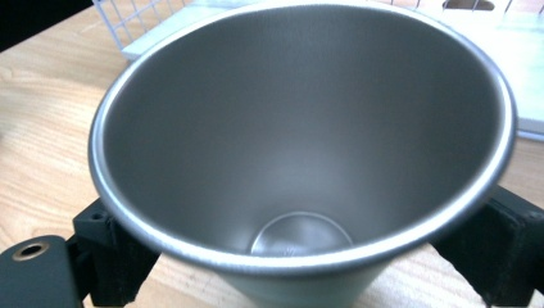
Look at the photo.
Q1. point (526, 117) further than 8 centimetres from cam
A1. Yes.

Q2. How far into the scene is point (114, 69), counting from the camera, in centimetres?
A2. 31.4 centimetres or so.

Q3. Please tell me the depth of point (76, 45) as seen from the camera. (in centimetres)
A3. The depth is 37.3 centimetres.

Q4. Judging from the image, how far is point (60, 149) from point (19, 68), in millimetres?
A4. I get 208 millimetres.

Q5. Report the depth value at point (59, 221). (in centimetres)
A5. 18.5 centimetres, roughly.

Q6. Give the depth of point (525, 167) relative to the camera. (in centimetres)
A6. About 16.5 centimetres from the camera.

